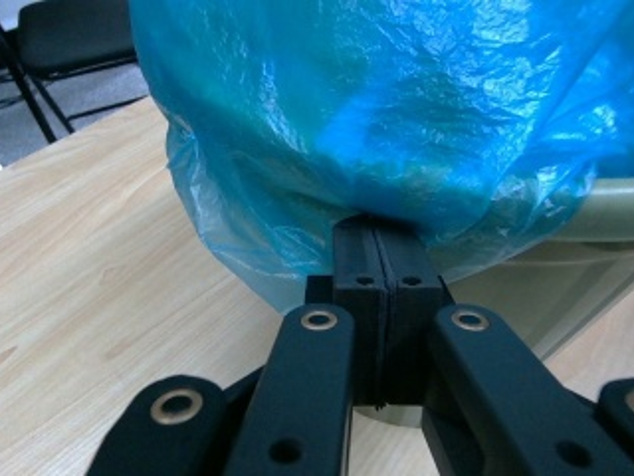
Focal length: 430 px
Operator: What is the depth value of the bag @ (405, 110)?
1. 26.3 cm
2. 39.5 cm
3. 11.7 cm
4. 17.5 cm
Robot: 3
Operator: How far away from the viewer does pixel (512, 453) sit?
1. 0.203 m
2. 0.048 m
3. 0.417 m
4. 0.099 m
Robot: 2
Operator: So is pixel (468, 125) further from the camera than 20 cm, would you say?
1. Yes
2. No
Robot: 2
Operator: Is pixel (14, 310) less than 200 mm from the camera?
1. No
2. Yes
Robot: 1
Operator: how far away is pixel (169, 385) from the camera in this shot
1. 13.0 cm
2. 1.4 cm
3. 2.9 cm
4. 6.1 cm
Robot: 4
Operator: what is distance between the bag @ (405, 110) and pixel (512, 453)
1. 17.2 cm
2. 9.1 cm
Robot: 2
